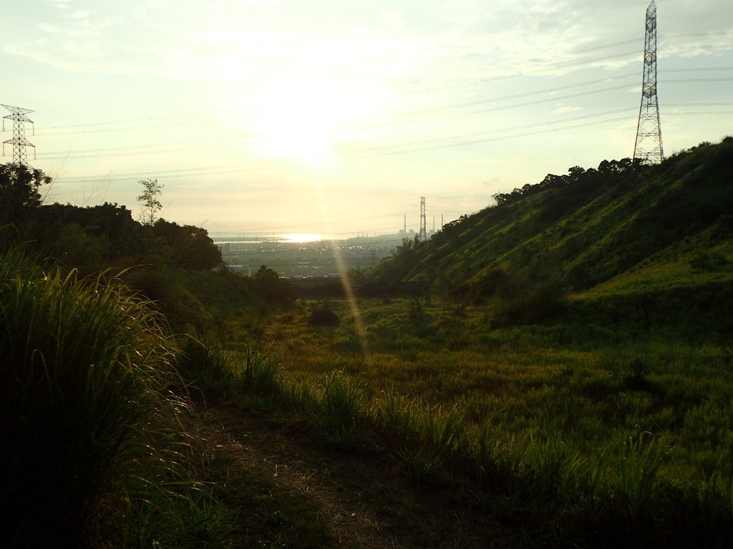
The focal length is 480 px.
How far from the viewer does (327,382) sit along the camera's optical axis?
699 cm

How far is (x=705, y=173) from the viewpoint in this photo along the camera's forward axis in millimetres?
40375

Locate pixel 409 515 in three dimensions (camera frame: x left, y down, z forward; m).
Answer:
(-0.38, 2.13, 4.21)

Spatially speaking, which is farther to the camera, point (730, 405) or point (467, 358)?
point (467, 358)

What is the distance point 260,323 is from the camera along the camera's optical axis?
3303 cm

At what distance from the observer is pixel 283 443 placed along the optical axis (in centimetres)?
575

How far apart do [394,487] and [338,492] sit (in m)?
0.55

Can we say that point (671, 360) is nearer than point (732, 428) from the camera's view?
No

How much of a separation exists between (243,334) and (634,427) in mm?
20229

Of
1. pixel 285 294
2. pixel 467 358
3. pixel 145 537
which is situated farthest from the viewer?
pixel 285 294

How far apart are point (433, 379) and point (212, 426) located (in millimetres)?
8724

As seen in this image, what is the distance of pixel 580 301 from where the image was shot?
27797 millimetres

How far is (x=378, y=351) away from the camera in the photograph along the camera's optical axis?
70.4 feet

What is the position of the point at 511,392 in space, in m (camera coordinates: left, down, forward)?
(-3.79, 3.10, 12.48)

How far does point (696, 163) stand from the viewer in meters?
43.8

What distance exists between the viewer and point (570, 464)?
182 inches

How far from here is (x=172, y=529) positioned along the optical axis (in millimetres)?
3365

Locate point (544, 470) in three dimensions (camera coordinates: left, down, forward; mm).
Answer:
(-1684, 1860, 4520)

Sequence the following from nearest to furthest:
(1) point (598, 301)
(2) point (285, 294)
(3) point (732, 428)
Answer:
1. (3) point (732, 428)
2. (1) point (598, 301)
3. (2) point (285, 294)

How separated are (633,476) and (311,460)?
10.4 feet

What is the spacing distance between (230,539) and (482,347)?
1906 cm

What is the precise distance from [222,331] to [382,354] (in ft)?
28.5

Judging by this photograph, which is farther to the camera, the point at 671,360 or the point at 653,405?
the point at 671,360
